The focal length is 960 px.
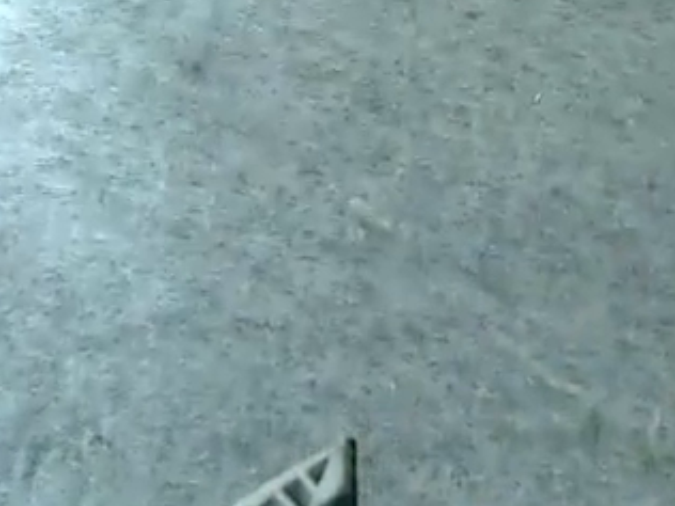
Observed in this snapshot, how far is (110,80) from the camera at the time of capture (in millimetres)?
316

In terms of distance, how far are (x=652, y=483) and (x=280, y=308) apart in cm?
10.9

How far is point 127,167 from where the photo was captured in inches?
11.47

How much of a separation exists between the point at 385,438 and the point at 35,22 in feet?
0.60

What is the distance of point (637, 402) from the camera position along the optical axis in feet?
0.84

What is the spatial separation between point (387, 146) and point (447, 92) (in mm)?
38

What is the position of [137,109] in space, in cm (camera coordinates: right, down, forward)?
(-6.0, -4.3, 30.9)

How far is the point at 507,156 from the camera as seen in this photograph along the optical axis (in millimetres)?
317

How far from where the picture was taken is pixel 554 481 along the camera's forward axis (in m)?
0.23

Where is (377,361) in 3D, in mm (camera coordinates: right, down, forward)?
(10, 29, 254)

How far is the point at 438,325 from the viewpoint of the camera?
0.27m

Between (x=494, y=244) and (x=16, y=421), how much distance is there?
0.458 feet

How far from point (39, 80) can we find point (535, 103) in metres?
0.16

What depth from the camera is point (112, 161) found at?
293mm

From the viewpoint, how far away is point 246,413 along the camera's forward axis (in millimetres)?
239

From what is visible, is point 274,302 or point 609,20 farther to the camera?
point 609,20

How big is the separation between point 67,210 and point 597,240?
0.509 feet

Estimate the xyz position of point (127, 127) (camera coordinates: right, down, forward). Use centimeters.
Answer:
(-6.2, -3.7, 30.3)

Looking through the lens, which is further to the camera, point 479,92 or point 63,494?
point 479,92

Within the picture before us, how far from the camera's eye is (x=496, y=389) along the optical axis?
0.828 ft
